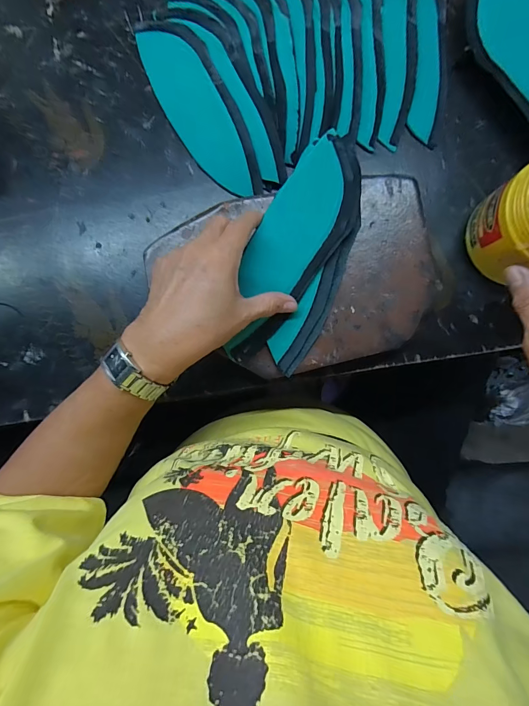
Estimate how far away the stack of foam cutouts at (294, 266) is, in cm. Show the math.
Edges: (332, 134), (247, 368)
Actual span ≈ 23.0 cm
Apparent span = √((332 - 247)² + (368 - 134)²) = 249 px
Focal length ≈ 350 px
Depth = focal length × actual span / apparent span = 350 × 23.0 / 249 = 32.3 cm
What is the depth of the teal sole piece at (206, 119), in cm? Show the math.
Edges: (144, 22), (254, 194)
Actual span ≈ 20.9 cm
Apparent span = √((254 - 144)² + (194 - 22)²) = 204 px
Depth = focal length × actual span / apparent span = 350 × 20.9 / 204 = 35.9 cm
